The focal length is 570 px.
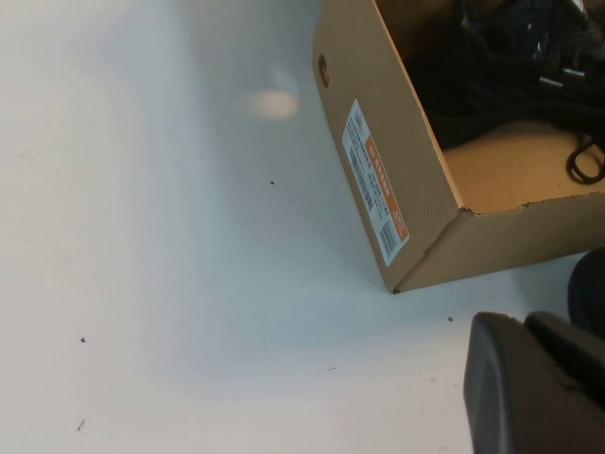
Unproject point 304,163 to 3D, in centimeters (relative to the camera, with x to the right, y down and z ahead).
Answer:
(0.4, -5.9, 43.7)

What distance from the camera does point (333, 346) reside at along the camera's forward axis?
1.240ft

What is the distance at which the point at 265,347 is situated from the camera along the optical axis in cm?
37.1

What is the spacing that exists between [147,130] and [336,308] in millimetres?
193

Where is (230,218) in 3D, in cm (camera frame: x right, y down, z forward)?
(-4.9, -1.5, 40.7)

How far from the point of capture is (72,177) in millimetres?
403

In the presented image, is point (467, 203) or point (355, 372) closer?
point (355, 372)

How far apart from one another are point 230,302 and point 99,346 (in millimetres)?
85

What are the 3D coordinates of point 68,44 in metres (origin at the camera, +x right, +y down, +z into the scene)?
(-0.180, -0.152, 0.452)

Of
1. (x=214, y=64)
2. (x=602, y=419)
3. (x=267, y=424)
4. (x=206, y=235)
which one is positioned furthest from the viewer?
(x=214, y=64)

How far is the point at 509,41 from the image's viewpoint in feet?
1.347

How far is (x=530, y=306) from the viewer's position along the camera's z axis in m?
0.411

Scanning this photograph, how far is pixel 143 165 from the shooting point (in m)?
0.416

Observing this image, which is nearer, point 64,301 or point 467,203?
point 64,301

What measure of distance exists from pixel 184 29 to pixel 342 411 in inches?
12.88

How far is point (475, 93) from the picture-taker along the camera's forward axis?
41.8 cm

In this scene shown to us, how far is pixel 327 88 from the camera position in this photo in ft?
1.443

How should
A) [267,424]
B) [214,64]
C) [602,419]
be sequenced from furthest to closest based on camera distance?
1. [214,64]
2. [267,424]
3. [602,419]

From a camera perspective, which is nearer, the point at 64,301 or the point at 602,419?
the point at 602,419

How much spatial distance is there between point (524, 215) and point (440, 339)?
13.3cm

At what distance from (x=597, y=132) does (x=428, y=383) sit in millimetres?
261

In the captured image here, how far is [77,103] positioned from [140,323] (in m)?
0.179

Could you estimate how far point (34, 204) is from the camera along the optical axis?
0.390 meters
